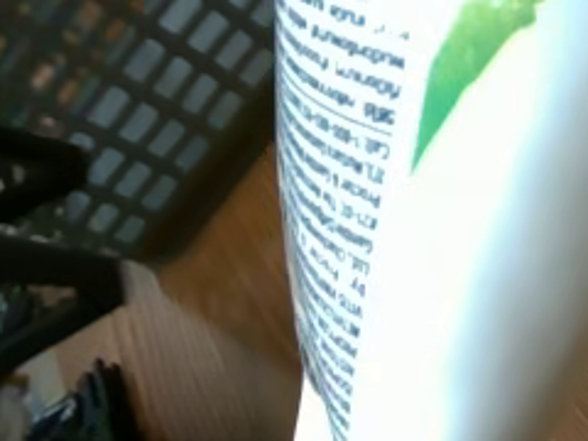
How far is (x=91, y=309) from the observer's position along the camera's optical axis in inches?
9.74

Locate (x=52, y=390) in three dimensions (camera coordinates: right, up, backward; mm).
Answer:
(-185, -134, -651)

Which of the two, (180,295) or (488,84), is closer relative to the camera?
(488,84)

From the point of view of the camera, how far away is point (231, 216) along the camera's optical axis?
58.9cm

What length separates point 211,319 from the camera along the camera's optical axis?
55.7 centimetres

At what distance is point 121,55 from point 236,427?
23.5 centimetres

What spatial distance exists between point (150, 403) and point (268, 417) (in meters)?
0.120

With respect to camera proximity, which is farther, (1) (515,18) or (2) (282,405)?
(2) (282,405)

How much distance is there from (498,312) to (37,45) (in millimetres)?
456

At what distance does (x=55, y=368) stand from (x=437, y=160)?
655 millimetres

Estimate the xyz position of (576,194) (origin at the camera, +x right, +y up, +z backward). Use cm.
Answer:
(2.1, 0.2, -5.7)

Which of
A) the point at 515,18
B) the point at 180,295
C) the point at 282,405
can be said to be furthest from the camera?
the point at 180,295

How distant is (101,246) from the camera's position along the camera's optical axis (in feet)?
1.874

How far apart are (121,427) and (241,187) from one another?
185 mm

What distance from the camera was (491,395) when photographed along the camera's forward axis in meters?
0.064

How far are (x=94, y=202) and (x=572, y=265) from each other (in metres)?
0.512

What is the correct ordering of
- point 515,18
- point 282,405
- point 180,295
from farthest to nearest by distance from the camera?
point 180,295 > point 282,405 > point 515,18

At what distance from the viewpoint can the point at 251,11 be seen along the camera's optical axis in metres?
0.510

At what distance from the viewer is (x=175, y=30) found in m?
0.498

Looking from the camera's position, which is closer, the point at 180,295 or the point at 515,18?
the point at 515,18

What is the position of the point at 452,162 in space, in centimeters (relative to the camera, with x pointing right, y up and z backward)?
(1.2, 0.4, -6.1)

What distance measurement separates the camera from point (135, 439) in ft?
1.796

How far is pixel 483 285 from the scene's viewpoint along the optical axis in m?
0.061
